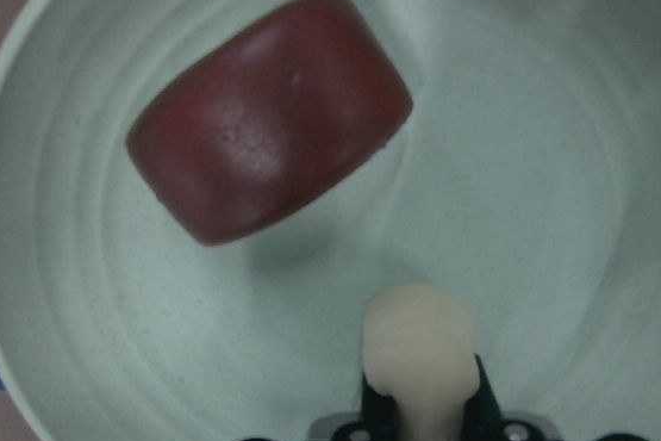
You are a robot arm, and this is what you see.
will need to grip the dark reddish-brown bun at (267, 132), how wide is it
a. 36 mm b. 22 mm
=> a.
Could you tell me how long the dark reddish-brown bun at (267, 132) is in the real world?
a. 33 mm b. 58 mm c. 11 mm d. 19 mm
=> b.
From the camera, how far is the dark reddish-brown bun at (267, 132)?
a. 108 mm b. 74 mm c. 51 mm
=> a.
How far is the cream-white bun at (416, 340) away from the pale green plate at (590, 180)?
a. 134 mm b. 93 mm c. 65 mm
=> c.
